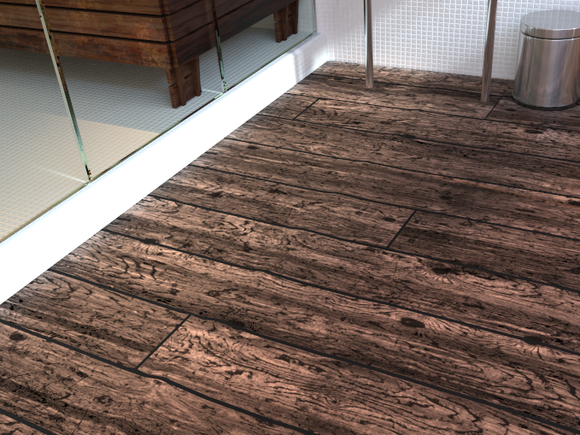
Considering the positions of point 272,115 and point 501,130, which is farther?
point 272,115

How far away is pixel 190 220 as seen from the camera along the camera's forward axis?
2091 millimetres

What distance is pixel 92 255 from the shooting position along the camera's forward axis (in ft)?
6.47

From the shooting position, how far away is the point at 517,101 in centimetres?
260

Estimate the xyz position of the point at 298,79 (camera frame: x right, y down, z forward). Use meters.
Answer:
(0.03, -0.53, 2.92)

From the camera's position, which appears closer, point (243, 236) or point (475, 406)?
point (475, 406)

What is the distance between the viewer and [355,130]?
2.52 metres

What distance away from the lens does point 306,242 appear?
6.43 feet

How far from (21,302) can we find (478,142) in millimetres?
1428

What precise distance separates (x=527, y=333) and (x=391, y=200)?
2.02 feet

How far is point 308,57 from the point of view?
116 inches

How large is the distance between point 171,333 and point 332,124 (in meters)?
1.13

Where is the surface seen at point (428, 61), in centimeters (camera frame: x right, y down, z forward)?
(53, -60, 291)

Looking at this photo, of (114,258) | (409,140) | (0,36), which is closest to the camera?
(0,36)

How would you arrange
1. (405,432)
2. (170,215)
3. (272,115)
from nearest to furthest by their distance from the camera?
(405,432) < (170,215) < (272,115)

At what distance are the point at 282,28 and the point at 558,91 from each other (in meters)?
0.99

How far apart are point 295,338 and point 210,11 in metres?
1.18

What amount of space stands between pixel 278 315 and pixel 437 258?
1.41 feet

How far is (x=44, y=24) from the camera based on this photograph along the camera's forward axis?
5.80 feet

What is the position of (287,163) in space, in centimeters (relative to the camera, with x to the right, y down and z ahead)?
(-1, -17, 234)

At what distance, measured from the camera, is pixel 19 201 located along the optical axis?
1.82 metres

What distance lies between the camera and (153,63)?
2.16 meters

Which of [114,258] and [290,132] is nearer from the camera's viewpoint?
[114,258]
